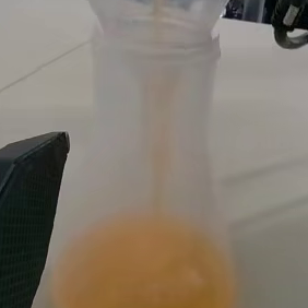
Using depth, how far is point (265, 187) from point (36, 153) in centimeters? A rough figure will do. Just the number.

23

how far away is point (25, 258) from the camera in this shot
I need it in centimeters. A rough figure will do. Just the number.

8

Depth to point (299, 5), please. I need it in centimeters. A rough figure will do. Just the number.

18

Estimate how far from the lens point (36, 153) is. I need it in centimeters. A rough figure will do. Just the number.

8

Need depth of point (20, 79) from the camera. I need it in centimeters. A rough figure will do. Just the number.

45

